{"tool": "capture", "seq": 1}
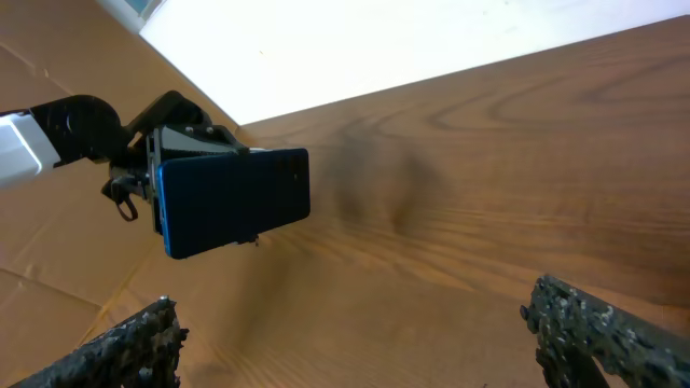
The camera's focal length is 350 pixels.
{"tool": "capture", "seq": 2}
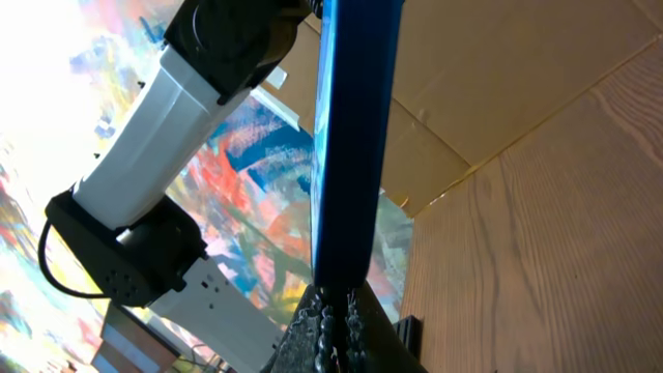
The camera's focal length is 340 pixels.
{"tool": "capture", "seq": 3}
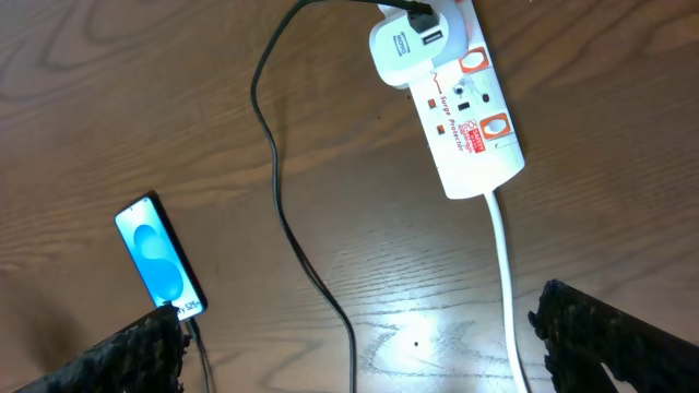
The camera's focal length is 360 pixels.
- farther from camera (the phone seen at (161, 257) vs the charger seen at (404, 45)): phone
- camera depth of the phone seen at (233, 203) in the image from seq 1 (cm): 29.2
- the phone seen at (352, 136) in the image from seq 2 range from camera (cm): 5.3
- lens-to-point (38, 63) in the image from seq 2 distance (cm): 105.5
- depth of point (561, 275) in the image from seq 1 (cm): 29.6
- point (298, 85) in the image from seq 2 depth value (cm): 82.0
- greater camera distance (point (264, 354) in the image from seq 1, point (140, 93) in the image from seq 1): point (140, 93) in the image from seq 1
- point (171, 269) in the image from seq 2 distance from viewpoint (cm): 33.4
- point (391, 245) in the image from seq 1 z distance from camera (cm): 42.8
